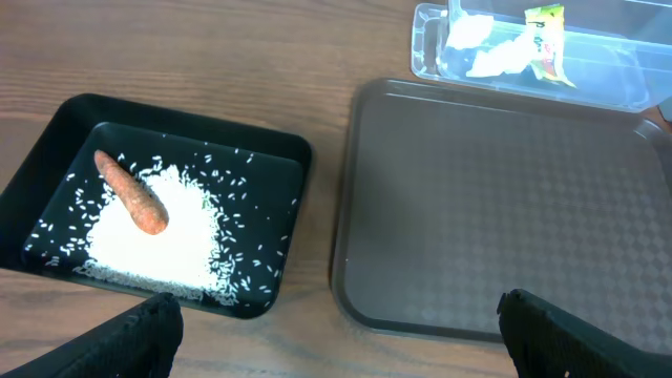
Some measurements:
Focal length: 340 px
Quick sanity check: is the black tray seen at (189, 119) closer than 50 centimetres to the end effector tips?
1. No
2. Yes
2.

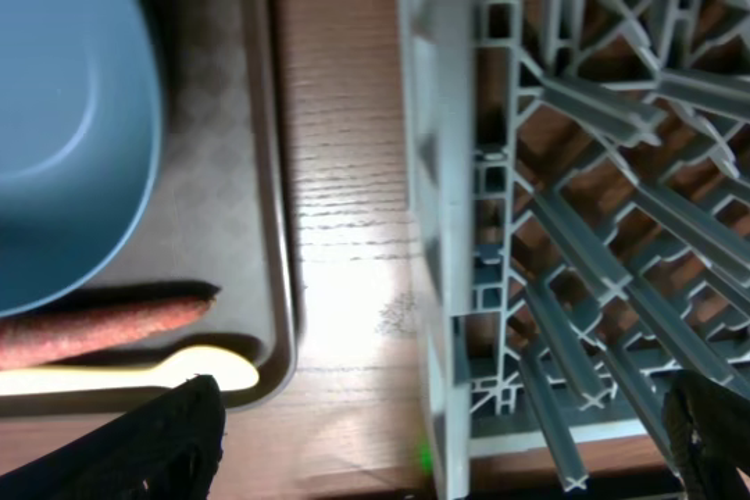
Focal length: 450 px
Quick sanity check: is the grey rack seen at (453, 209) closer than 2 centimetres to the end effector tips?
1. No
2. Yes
1.

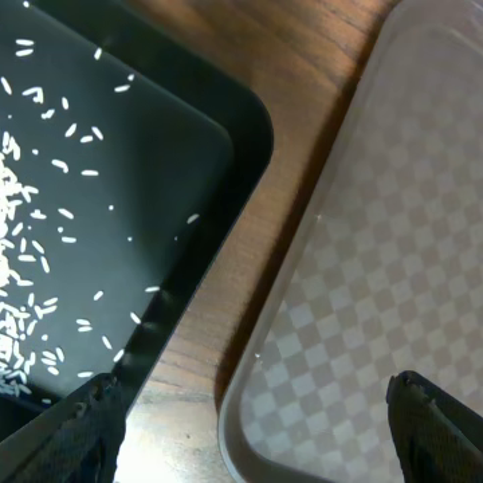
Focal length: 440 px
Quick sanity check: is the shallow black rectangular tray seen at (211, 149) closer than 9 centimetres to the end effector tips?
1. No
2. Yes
1.

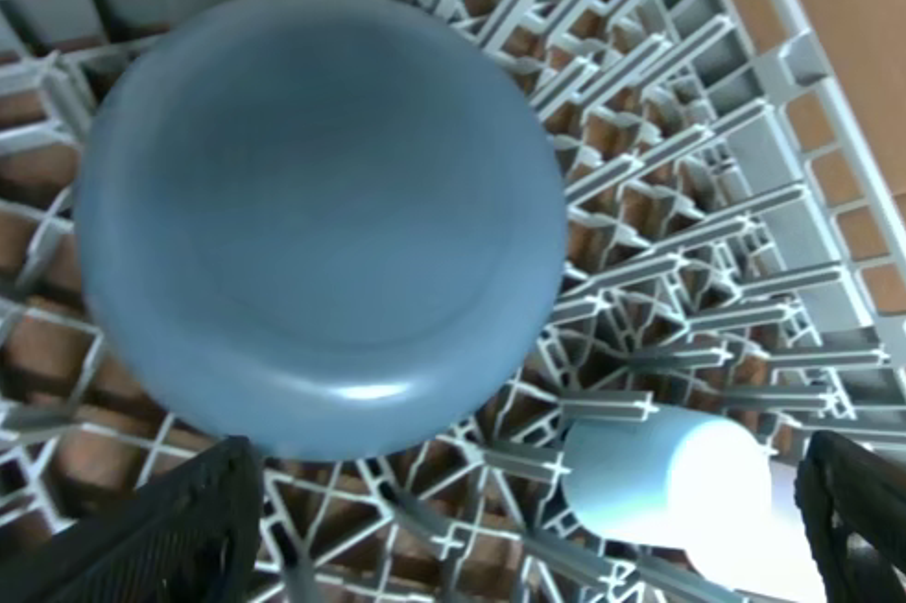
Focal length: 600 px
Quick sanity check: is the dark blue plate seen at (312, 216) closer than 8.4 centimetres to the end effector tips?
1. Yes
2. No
2.

